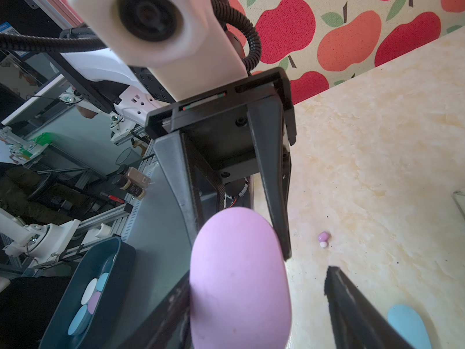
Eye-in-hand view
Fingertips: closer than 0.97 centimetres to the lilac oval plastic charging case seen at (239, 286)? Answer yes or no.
No.
